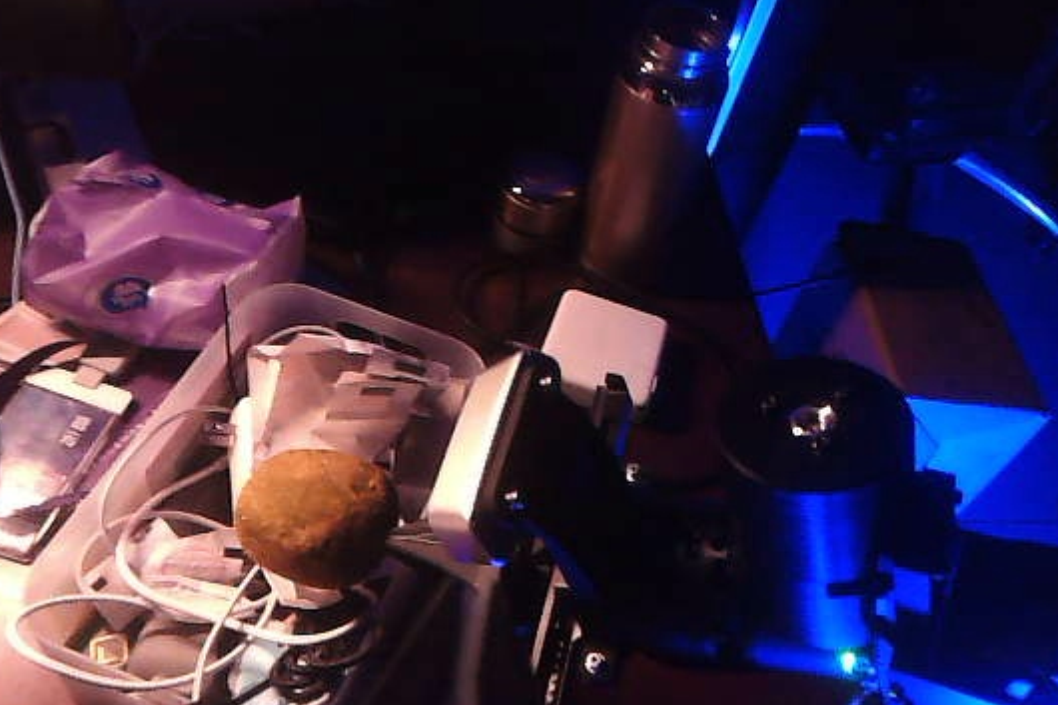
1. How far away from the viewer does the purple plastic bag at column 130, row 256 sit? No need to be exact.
53cm
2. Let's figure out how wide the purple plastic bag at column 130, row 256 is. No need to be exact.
14cm
